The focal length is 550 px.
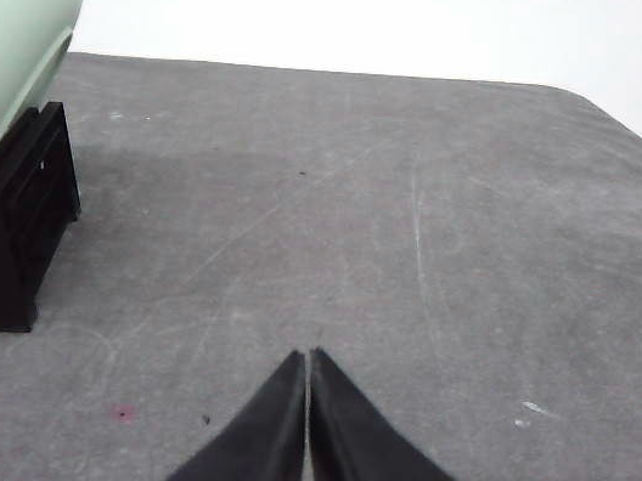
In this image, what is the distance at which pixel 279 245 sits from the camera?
1.192 feet

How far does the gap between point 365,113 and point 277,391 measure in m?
0.515

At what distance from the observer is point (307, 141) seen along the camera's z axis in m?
0.510

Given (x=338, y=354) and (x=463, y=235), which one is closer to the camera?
(x=338, y=354)

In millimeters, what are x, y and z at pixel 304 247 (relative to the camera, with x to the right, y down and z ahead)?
(-11, 4, 365)

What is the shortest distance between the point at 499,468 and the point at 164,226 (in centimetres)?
24.7

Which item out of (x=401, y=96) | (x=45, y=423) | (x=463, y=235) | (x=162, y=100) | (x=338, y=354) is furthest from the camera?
(x=401, y=96)

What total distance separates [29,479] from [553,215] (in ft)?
1.275

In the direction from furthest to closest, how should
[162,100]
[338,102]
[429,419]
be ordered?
[338,102]
[162,100]
[429,419]

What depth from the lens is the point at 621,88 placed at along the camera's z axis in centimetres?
73.1

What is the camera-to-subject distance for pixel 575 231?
421mm

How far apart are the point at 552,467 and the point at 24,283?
0.859 feet

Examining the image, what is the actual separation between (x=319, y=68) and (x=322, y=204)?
334 millimetres

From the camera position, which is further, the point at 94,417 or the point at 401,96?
the point at 401,96

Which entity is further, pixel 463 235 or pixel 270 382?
pixel 463 235

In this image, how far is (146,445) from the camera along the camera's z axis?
231 mm

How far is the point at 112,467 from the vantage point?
0.726 feet

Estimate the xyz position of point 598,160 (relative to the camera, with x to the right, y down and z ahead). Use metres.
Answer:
(0.269, -0.077, 0.544)

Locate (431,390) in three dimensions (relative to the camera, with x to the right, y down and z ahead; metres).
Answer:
(0.054, 0.074, 0.273)

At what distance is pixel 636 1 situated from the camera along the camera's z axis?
26.47 inches

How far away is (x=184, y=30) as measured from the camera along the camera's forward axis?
65.2 cm

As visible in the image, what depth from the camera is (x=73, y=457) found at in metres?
0.223

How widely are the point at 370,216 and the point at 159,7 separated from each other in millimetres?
409
